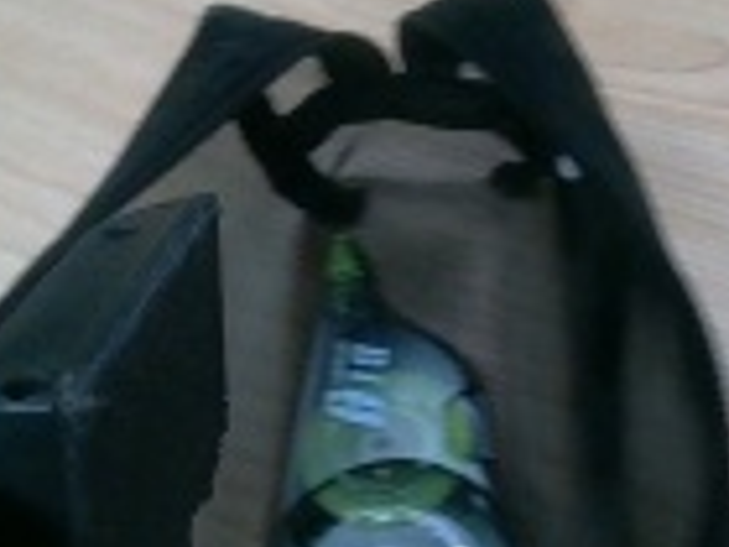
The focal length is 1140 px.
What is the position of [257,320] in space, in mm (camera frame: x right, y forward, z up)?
(-22, 244, -10)

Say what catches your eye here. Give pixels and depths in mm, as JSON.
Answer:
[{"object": "pouch", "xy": [658, 388], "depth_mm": 218}, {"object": "dispenser", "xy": [393, 544], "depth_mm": 195}]

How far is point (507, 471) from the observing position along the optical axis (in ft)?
0.712

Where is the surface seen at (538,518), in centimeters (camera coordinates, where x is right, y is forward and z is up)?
(3.3, 21.1, -4.5)

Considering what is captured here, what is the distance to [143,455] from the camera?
81mm

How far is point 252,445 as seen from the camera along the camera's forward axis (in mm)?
229

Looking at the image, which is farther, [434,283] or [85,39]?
[85,39]

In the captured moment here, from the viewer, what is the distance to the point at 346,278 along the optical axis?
0.784ft

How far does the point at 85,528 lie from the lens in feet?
0.238

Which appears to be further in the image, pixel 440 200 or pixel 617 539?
pixel 440 200

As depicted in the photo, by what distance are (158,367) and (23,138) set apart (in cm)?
21.8

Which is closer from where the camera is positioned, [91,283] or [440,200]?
[91,283]

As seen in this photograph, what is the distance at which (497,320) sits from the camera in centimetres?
23.4

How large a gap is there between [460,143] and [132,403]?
189 millimetres

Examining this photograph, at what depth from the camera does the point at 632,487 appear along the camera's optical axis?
21.0 centimetres

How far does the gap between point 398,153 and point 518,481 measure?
8.4cm

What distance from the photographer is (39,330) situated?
0.261 ft

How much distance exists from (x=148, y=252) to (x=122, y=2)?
0.766 ft
